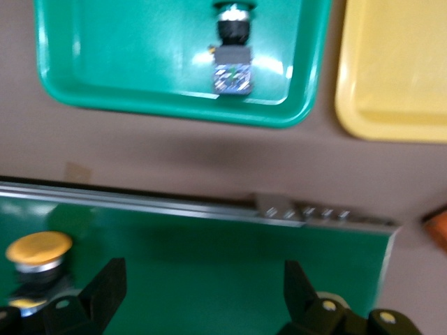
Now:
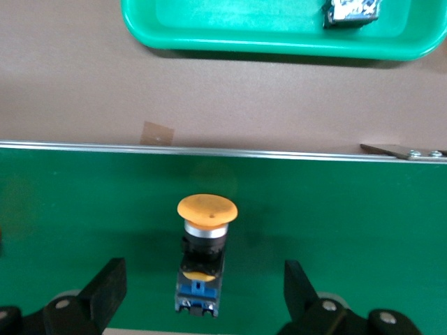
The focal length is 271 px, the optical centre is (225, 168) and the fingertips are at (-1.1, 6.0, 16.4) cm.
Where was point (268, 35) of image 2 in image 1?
[165, 98]
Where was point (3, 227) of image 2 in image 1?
out of view
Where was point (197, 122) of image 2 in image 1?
[112, 165]
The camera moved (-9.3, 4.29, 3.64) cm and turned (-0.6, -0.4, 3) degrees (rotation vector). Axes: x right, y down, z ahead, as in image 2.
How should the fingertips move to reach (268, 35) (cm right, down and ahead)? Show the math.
In image 1: (165, 98)
Lens distortion: small
With the camera's turn undone = (165, 98) rotated by (0.6, 0.4, -3) degrees = (163, 98)
Disparity in x = 163 - 268 = -105 px
Pixels from centre = 163 - 225 = -62 px
Depth = (focal length · move right - pixels from centre · move ahead) / disparity = (271 · (-9.3) - (-62) · 3.64) / (-105) = (-2520.3 - (-225.68)) / (-105) = -2294.62 / (-105) = 21.9 cm
Right of the camera = (x - centre x) · depth / focal length = (268 - 225) · 21.9 / 271 = 3.5 cm
Down from the camera = (y - centre y) · depth / focal length = (35 - 168) · 21.9 / 271 = -10.7 cm
Offset = (right, down, depth) - fingertips = (3.5, -10.7, 21.9) - (-1.1, 6.0, 16.4) = (4.6, -16.7, 5.5) cm
Between the fingers? no
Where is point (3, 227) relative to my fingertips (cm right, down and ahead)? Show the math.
In image 1: out of view, so can't triangulate
Depth by eye ≈ 20.6 cm
Right of the camera ≈ -17.1 cm
Down from the camera ≈ 4.5 cm
Offset = (right, down, depth) - fingertips = (-17.1, 4.5, 20.6) - (-1.1, 6.0, 16.4) = (-16.0, -1.5, 4.2) cm
Between the fingers? no
